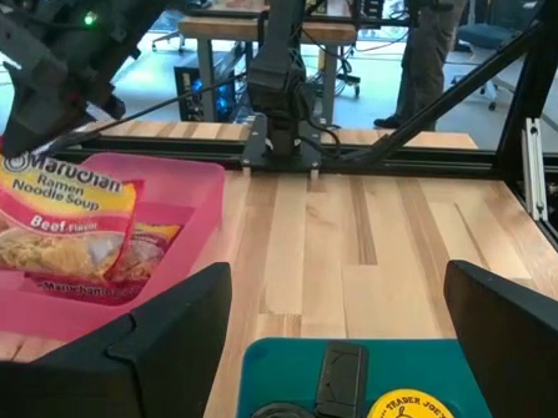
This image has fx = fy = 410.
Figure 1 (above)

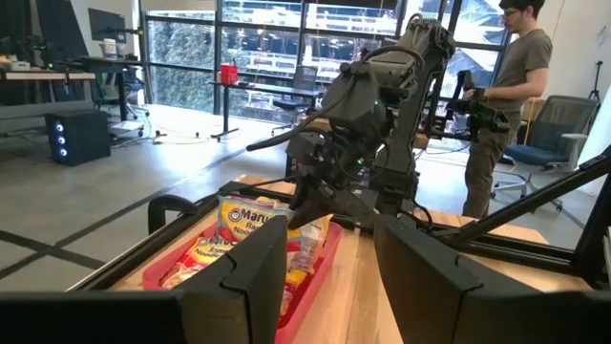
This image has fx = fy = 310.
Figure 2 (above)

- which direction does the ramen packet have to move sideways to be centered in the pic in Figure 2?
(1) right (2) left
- (1)
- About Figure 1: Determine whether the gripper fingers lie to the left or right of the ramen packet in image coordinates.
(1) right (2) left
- (1)
